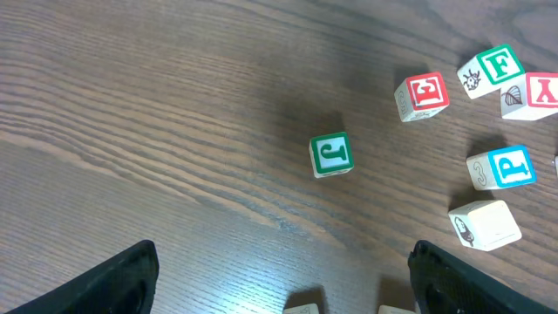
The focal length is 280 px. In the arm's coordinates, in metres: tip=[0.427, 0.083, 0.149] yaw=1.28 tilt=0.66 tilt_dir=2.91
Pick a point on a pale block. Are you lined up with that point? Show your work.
Pale block: pixel (529, 92)
Spot straight below the gripper: (287, 231)
Error right in the image ~ 0.196 m
Error up in the image ~ 0.113 m
Image right, in the arm's axes = (cos(yaw), sin(yaw)) = (cos(1.28), sin(1.28)) = (0.287, 0.958)
Image up, in the arm's axes = (-sin(yaw), cos(yaw)) = (-0.958, 0.287)
Move = error right * image right + error up * image up = 0.196 * (0.287, 0.958) + 0.113 * (-0.958, 0.287) = (-0.052, 0.220) m
Goal = tip + move = (0.427, 0.083) + (-0.052, 0.220) = (0.375, 0.303) m
Distance to move = sqrt((-0.052)**2 + 0.220**2) = 0.226 m
Lined up (within 0.02 m)? 0.226 >= 0.02, so no
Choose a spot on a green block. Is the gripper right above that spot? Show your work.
Green block: pixel (330, 146)
Spot straight below the gripper: (287, 231)
Error right in the image ~ 0.035 m
Error up in the image ~ 0.069 m
Image right, in the arm's axes = (cos(yaw), sin(yaw)) = (cos(1.28), sin(1.28)) = (0.287, 0.958)
Image up, in the arm's axes = (-sin(yaw), cos(yaw)) = (-0.958, 0.287)
Move = error right * image right + error up * image up = 0.035 * (0.287, 0.958) + 0.069 * (-0.958, 0.287) = (-0.056, 0.053) m
Goal = tip + move = (0.427, 0.083) + (-0.056, 0.053) = (0.371, 0.136) m
Distance to move = sqrt((-0.056)**2 + 0.053**2) = 0.077 m
Lined up (within 0.02 m)? 0.077 >= 0.02, so no
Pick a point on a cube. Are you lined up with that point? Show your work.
Cube: pixel (486, 229)
Spot straight below the gripper: (287, 231)
Error right in the image ~ 0.150 m
Error up in the image ~ 0.004 m
Image right, in the arm's axes = (cos(yaw), sin(yaw)) = (cos(1.28), sin(1.28)) = (0.287, 0.958)
Image up, in the arm's axes = (-sin(yaw), cos(yaw)) = (-0.958, 0.287)
Move = error right * image right + error up * image up = 0.150 * (0.287, 0.958) + 0.004 * (-0.958, 0.287) = (0.039, 0.145) m
Goal = tip + move = (0.427, 0.083) + (0.039, 0.145) = (0.466, 0.228) m
Distance to move = sqrt(0.039**2 + 0.145**2) = 0.150 m
Lined up (within 0.02 m)? 0.150 >= 0.02, so no
